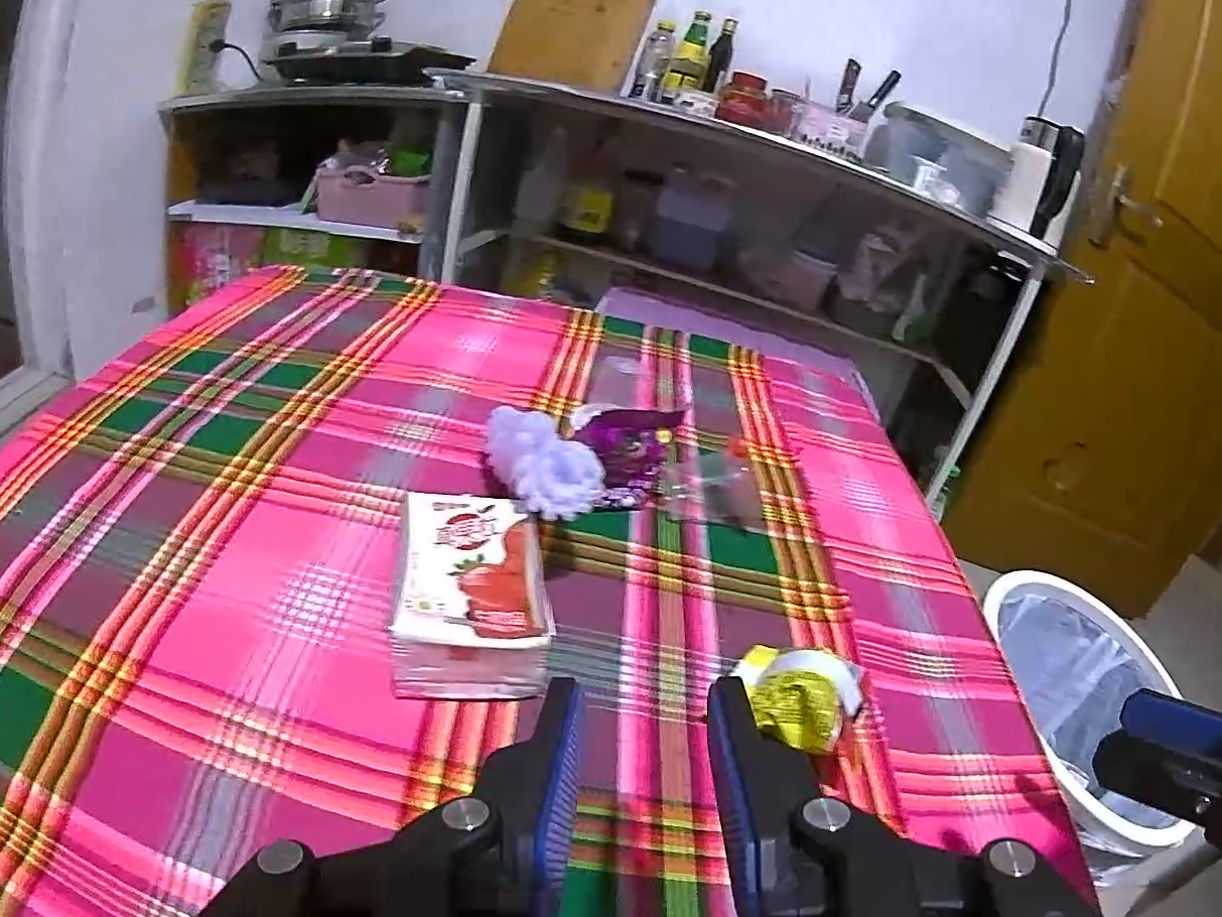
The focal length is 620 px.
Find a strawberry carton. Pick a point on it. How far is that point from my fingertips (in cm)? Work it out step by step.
Where the fingertips would meet: pixel (651, 695), depth ≈ 13.1 cm
Strawberry carton: pixel (470, 627), depth ≈ 18.6 cm
Ahead = object depth - fingertip depth = 18.6 - 13.1 = 5.5 cm
Right of the fingertips ≈ -5.6 cm
Down from the fingertips ≈ -0.6 cm
Distance = √(ahead² + right² + down²) = √(5.5² + (-5.6)² + (-0.6)²) = 7.9 cm
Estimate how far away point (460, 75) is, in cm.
77.4
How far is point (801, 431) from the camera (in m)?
0.439
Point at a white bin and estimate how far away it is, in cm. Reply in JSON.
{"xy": [1075, 654], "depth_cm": 43.2}
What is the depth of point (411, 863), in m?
0.066
